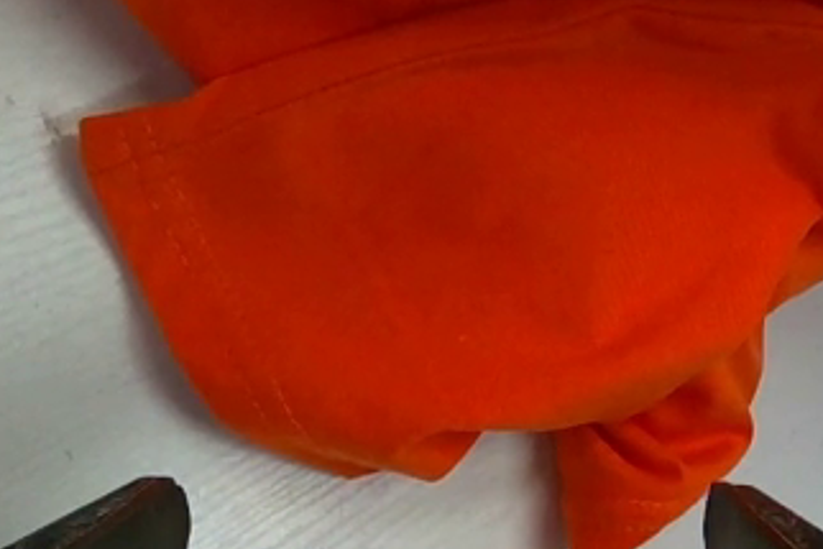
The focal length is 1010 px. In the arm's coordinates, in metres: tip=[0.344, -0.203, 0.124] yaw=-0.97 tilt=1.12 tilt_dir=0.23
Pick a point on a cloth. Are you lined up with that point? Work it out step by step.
Cloth: at (573, 62)
Spot straight below the gripper: (181, 502)
Error right in the image ≈ 0.068 m
Error up in the image ≈ 0.104 m
Image right, in the arm's axes = (cos(yaw), sin(yaw)) = (cos(-0.97), sin(-0.97)) = (0.565, -0.825)
Image up, in the arm's axes = (-sin(yaw), cos(yaw)) = (0.825, 0.565)
Move = error right × image right + error up × image up = 0.068 × (0.565, -0.825) + 0.104 × (0.825, 0.565) = (0.124, 0.003) m
Target = tip + move = (0.344, -0.203) + (0.124, 0.003) = (0.468, -0.200) m
Distance to move = √(0.124² + 0.003²) = 0.124 m
Lined up (within 0.02 m)? 0.124 ≥ 0.02, so no
